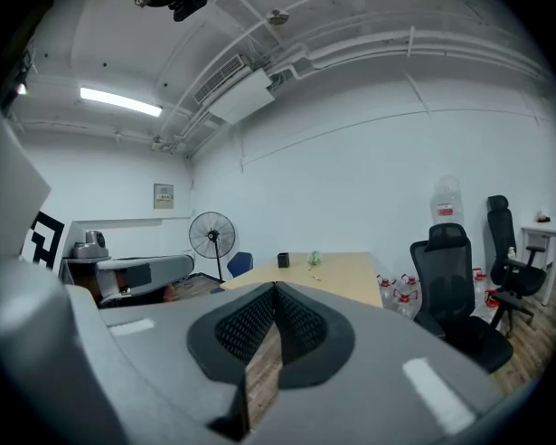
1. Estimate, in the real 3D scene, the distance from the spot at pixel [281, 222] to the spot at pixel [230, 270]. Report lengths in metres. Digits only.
0.91
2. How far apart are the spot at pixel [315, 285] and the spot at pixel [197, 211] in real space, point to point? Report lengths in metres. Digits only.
3.00
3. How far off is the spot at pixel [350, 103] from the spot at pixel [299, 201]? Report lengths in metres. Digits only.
1.37
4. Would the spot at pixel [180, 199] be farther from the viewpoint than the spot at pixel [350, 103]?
yep
